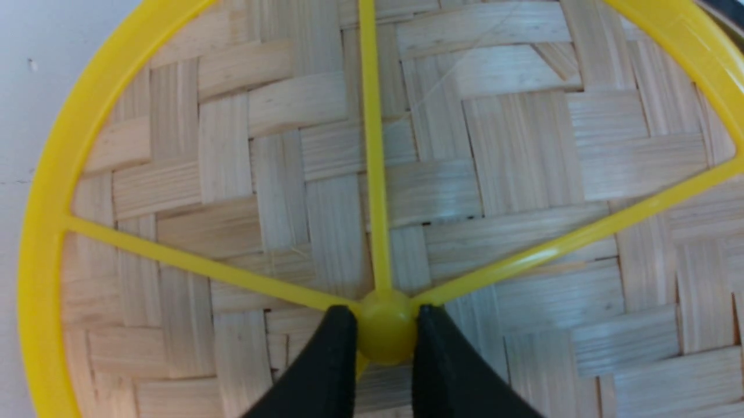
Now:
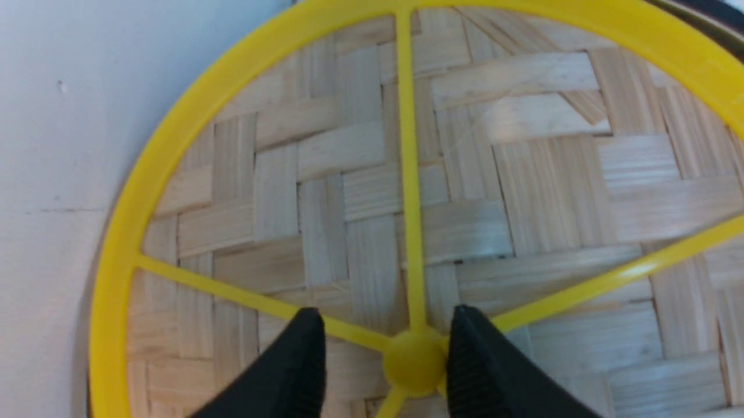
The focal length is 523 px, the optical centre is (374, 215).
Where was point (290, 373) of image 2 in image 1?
on the gripper
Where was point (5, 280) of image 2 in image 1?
out of view
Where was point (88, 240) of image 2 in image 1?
hidden
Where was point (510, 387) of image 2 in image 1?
on the gripper
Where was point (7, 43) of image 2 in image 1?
out of view
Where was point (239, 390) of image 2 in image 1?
on the gripper
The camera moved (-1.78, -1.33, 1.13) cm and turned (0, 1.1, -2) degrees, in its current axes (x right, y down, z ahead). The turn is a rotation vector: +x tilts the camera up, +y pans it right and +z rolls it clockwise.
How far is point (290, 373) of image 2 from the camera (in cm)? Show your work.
Match in image 1: it moves with the camera, so can't triangulate
Estimated depth ≈ 8.7 cm
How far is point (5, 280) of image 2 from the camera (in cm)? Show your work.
Match in image 1: out of view, so can't triangulate
Estimated depth ≈ 16.3 cm
